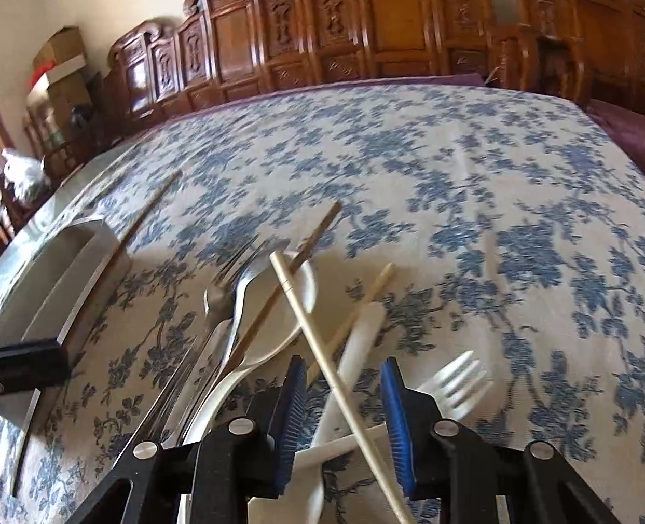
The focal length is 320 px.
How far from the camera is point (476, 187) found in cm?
24.3

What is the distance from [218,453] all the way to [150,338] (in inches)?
6.64

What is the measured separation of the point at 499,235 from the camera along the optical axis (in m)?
0.20

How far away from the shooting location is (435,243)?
0.20m

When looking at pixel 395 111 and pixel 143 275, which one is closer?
pixel 143 275

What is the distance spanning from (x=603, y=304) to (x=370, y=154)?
257 millimetres

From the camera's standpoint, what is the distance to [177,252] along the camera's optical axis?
0.27 meters

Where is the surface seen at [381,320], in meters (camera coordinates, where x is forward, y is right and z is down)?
(0.162, 0.030, 0.030)

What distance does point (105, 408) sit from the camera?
163mm

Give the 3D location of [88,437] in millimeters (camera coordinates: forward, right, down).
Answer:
(148, -161, 112)

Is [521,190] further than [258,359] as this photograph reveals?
Yes

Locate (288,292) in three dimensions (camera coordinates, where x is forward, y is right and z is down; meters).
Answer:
(0.159, -0.017, 0.015)

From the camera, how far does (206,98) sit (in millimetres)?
1330

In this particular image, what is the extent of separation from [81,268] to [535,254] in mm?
347

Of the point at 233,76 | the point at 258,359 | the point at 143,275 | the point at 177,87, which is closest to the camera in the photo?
the point at 258,359

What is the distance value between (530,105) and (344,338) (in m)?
0.48

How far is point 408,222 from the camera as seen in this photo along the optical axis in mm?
227

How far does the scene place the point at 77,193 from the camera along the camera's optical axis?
1.927 feet

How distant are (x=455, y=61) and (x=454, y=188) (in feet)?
3.31

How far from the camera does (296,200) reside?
281mm

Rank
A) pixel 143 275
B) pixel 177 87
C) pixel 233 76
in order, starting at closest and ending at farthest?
pixel 143 275, pixel 233 76, pixel 177 87

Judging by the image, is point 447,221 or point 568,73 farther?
point 568,73

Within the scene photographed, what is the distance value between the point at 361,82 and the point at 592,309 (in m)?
1.11
